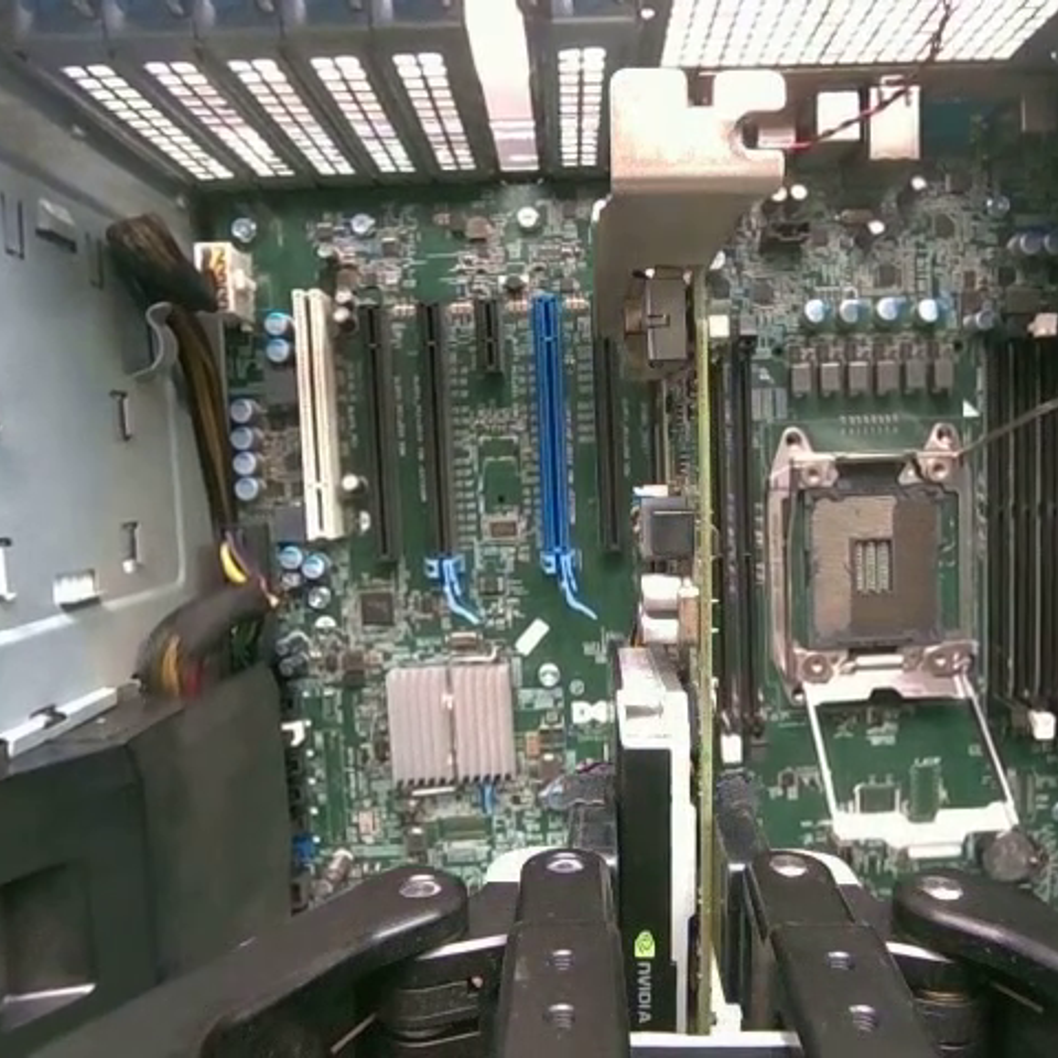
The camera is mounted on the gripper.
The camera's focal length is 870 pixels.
Would the CPU socket seen at (867, 527) go between two walls 6 centimeters apart? Reply YES or NO.
NO
In three-dimensional space, how far apart are the CPU socket seen at (867, 527) and the motherboard seen at (466, 483)? Measure in cm. Roughly is fine.
About 15 centimeters apart.
